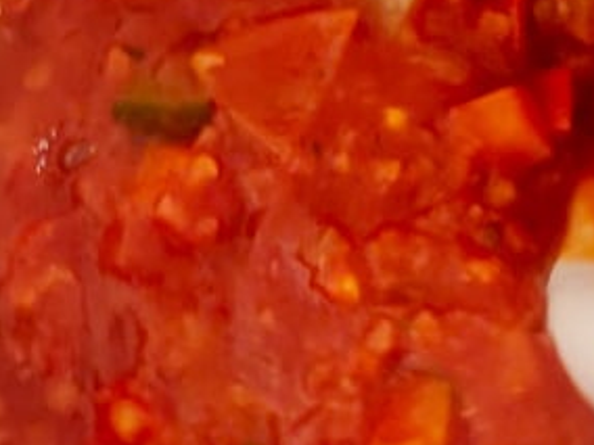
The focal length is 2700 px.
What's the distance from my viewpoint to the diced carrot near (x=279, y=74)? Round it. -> 41 cm
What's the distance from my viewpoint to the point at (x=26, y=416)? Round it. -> 41 cm
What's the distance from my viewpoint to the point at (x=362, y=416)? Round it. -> 41 cm
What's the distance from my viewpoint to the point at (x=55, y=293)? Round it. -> 41 cm
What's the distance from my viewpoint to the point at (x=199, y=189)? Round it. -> 40 cm
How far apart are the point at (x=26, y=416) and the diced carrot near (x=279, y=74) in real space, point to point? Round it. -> 6 cm
